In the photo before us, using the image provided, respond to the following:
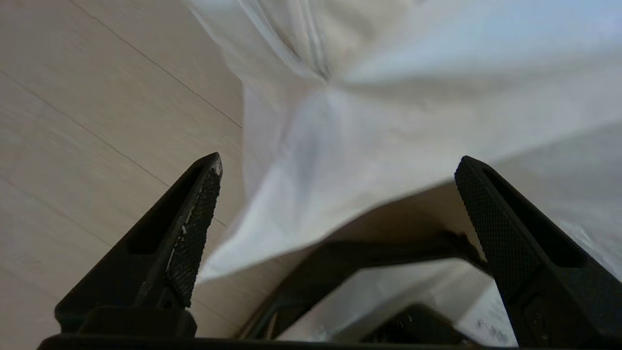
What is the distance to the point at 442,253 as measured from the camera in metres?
0.466

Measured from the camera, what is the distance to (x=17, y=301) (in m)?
0.821

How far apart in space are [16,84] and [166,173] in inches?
13.74

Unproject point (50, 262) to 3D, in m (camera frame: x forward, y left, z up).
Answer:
(0.790, 0.661, -0.215)

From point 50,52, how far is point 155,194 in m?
0.355

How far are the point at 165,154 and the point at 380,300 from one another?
53.9 centimetres

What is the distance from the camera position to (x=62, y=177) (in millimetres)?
719

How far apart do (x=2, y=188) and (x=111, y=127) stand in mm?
314

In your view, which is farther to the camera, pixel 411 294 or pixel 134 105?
pixel 134 105

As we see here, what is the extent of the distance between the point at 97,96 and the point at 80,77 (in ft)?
0.157

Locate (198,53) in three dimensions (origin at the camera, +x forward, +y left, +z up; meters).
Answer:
(0.628, 0.227, 0.248)

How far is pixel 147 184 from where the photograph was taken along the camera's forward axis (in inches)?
28.37

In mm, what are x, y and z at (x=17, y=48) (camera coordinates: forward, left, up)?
(635, 597, 261)

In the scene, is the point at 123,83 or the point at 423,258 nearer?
the point at 423,258

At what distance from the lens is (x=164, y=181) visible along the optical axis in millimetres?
719

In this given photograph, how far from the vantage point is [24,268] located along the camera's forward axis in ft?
2.602

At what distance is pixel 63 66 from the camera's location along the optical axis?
0.648m

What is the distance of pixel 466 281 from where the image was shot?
454 mm

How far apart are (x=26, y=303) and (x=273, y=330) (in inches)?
29.91

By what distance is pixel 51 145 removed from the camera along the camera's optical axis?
0.696 metres

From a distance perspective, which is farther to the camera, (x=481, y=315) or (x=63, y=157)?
(x=63, y=157)
